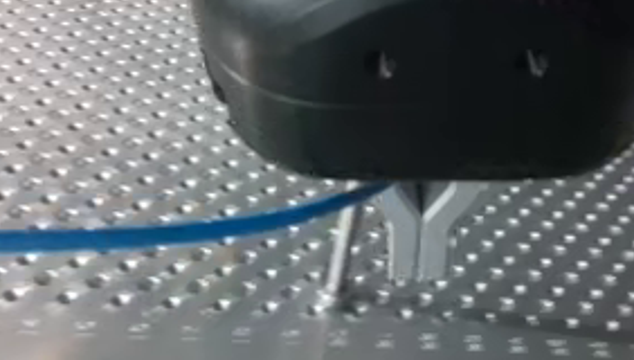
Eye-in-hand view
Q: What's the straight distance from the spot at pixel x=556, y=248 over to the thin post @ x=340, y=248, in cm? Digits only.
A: 13.5
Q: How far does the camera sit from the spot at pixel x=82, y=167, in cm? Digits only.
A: 35.2
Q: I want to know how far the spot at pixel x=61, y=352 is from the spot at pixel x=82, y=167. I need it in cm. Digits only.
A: 11.7
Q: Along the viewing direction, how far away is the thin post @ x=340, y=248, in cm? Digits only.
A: 28.2
